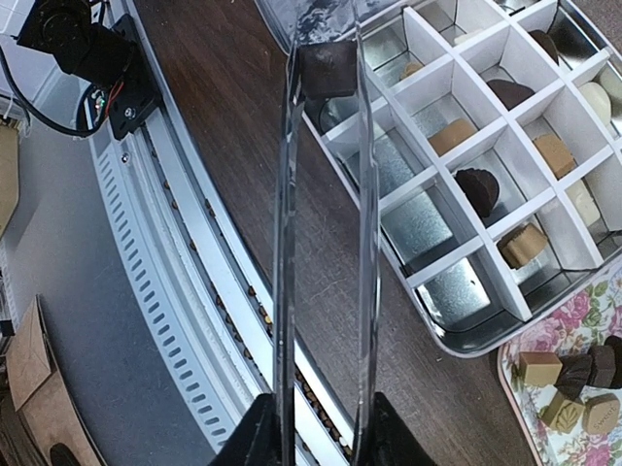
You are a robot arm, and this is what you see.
Question: Which image direction, left or right, takes a centred tool toward the white divided box at (473, 300)?
Answer: right

Question: Compared with the right side of the image, does the left side show more or less of the white divided box at (473, 300)?
Answer: less

